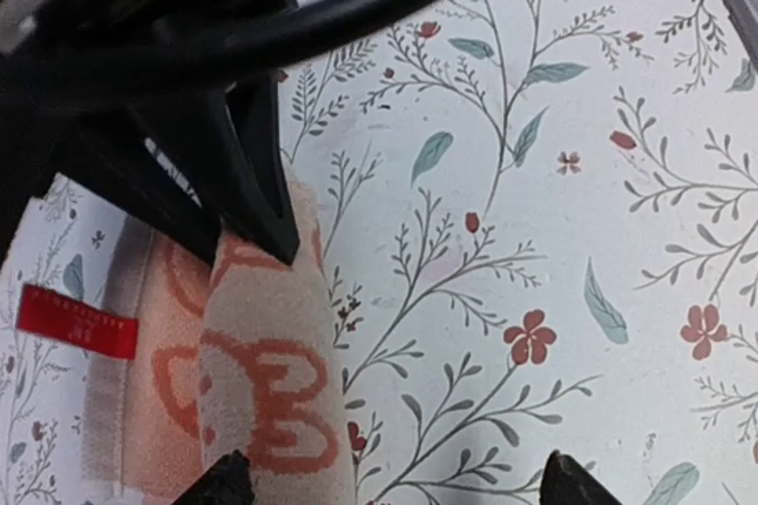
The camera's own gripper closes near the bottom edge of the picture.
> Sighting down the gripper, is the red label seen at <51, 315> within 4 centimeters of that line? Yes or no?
No
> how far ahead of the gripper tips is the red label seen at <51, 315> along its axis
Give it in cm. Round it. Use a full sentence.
Ignoring sideways offset, the red label seen at <51, 315> is ahead of the fingertips along the tool axis by 3 centimeters.
